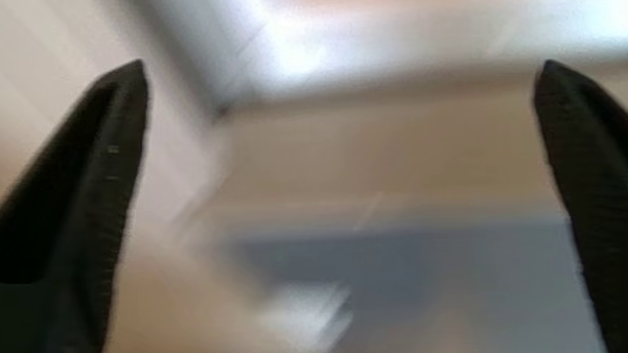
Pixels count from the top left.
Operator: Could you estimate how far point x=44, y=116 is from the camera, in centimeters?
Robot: about 34.6 cm
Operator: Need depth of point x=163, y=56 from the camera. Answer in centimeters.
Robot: about 27.6 cm
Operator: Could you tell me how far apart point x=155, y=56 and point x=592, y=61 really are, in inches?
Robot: about 6.9 in
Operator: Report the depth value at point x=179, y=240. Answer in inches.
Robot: about 11.1 in
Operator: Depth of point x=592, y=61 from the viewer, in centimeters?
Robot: about 26.3 cm
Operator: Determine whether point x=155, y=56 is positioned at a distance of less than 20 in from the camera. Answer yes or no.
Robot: yes
